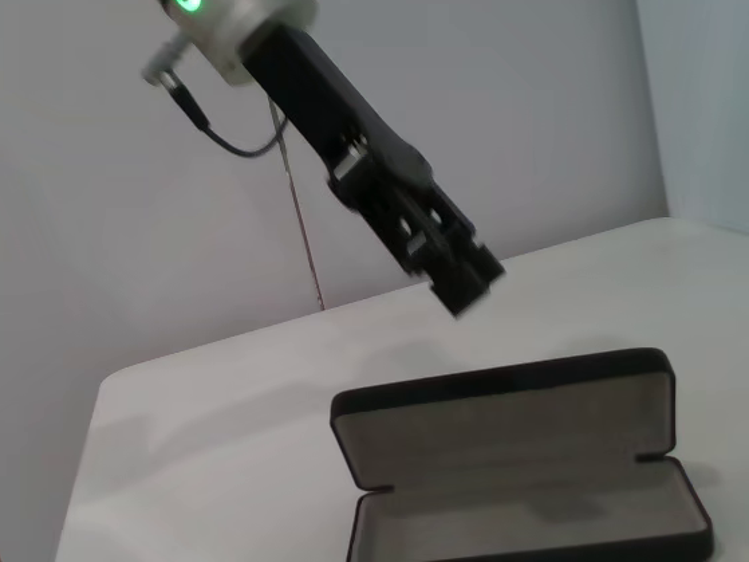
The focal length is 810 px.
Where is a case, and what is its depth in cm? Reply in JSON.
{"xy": [536, 462], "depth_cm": 40.9}
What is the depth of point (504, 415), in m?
0.391
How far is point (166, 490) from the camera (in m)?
0.521
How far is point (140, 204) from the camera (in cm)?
77.2
